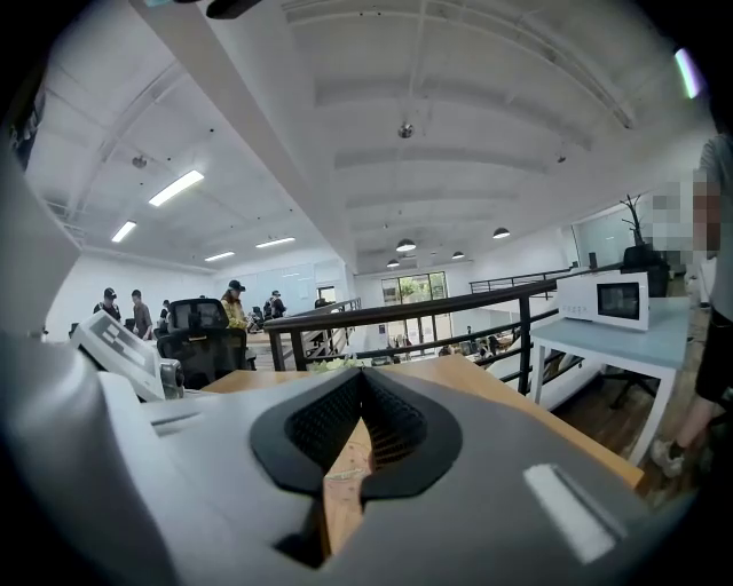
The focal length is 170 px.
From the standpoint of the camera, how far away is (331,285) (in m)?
5.674

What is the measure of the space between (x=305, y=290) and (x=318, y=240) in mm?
1713

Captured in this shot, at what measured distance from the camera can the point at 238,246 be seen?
549.6 centimetres

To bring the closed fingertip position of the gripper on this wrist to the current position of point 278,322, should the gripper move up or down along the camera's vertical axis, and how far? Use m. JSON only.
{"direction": "down", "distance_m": 0.141}

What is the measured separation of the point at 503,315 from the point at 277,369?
772.3 cm

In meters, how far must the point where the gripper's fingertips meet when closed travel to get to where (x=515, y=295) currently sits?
1.196

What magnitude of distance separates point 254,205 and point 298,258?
223.2 centimetres

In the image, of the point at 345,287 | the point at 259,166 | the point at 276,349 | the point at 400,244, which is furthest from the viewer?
the point at 345,287

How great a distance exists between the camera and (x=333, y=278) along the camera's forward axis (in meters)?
5.680

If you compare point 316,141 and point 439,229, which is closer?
point 316,141

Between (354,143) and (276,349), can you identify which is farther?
(354,143)

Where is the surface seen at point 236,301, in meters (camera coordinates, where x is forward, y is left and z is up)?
(2.079, 1.807, -0.194)

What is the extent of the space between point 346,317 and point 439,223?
604.3cm

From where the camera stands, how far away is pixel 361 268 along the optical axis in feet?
22.648

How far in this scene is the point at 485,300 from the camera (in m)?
0.872

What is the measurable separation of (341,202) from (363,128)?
7.203ft

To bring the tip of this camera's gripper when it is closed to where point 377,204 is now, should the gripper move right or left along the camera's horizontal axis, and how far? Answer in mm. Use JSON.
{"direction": "right", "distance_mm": 316}

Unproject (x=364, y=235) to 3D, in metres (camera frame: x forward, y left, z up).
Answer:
(6.260, 0.059, 1.950)

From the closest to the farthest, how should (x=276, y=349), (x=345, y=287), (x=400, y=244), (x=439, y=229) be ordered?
(x=276, y=349), (x=400, y=244), (x=345, y=287), (x=439, y=229)

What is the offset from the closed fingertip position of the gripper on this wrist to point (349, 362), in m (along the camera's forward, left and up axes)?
(0.589, 0.063, -0.263)

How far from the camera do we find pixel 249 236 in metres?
5.261

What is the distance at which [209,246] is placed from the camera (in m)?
4.907

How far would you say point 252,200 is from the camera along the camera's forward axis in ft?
11.744

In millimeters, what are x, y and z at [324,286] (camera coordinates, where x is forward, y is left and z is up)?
(5686, 1393, 33)

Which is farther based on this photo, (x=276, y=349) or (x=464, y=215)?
(x=464, y=215)

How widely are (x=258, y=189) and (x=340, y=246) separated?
7.722ft

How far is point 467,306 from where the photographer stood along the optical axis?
878mm
